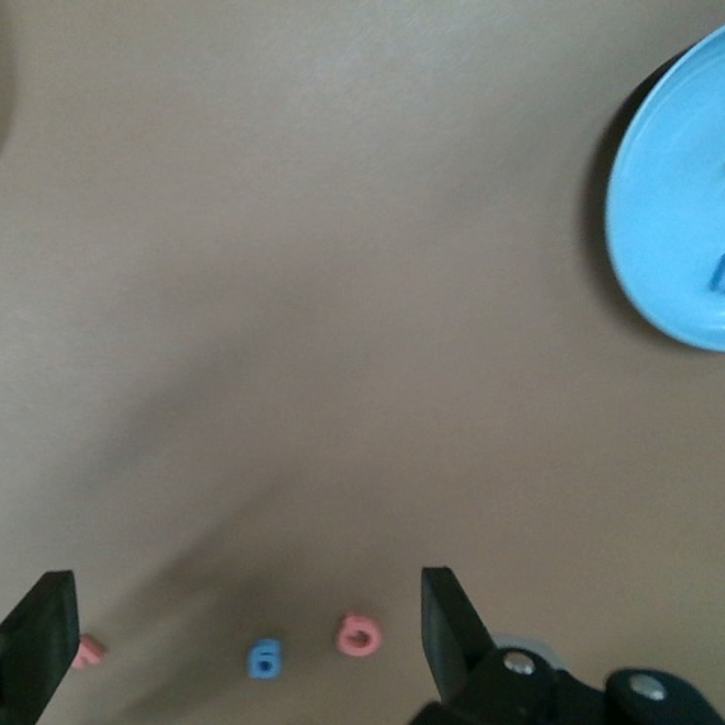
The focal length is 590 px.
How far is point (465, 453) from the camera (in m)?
0.42
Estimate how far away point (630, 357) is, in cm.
39.4
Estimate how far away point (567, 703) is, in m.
0.10
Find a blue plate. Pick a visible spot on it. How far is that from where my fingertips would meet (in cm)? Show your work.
Where the fingertips would meet: at (250, 577), depth: about 16.4 cm
Blue plate: at (686, 233), depth: about 36.5 cm
Forward = object depth - fingertip depth = 36.5 - 16.4 = 20.1 cm
Right of the fingertips: about 26.2 cm
Down from the fingertips: about -14.3 cm
Straight-line distance = sqrt(forward^2 + right^2 + down^2) = sqrt(20.1^2 + 26.2^2 + (-14.3)^2) = 36.0 cm
